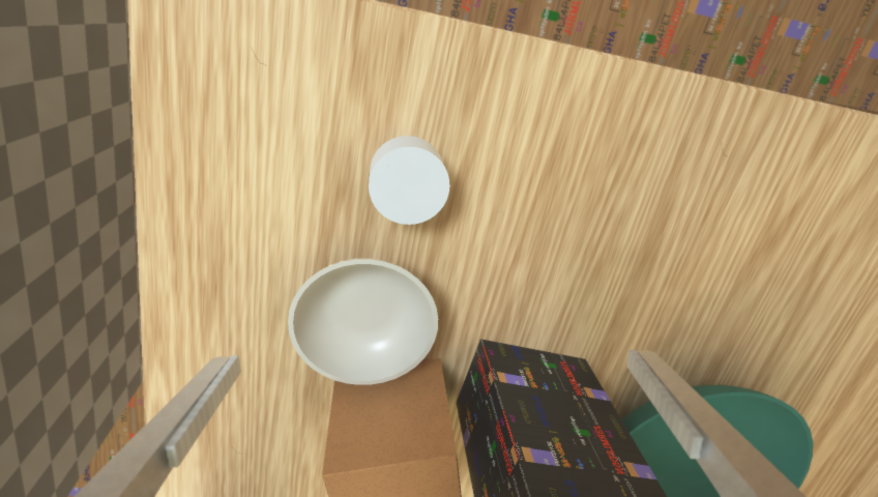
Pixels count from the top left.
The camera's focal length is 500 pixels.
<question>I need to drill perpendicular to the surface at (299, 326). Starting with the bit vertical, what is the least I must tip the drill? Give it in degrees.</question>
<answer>65 deg</answer>
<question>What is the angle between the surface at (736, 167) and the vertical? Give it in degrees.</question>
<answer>90 deg</answer>
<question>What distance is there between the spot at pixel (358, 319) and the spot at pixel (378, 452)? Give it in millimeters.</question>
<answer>84 millimetres</answer>
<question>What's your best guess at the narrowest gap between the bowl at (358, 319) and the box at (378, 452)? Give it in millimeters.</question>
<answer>7 millimetres</answer>
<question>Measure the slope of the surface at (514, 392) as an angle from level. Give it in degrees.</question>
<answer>90 deg</answer>
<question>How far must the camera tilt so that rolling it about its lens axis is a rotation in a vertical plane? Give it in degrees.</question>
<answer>64 deg</answer>
